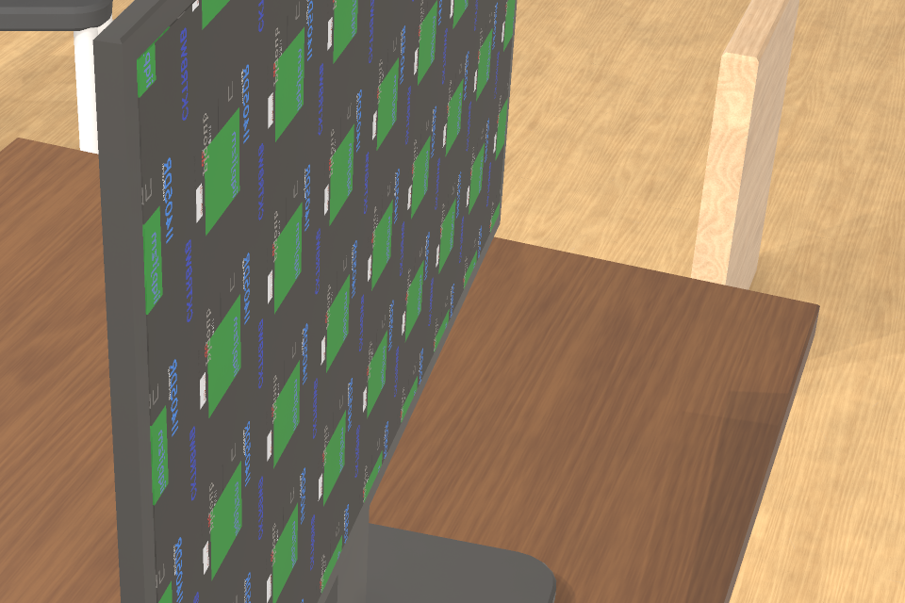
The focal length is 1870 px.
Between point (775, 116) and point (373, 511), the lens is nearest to point (373, 511).
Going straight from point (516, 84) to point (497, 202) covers 6.8 ft.
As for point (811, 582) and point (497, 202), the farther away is point (811, 582).
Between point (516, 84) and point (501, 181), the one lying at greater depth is point (516, 84).
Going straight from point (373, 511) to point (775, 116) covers 4.9 ft.
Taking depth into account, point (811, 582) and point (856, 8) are 5.7 ft apart.
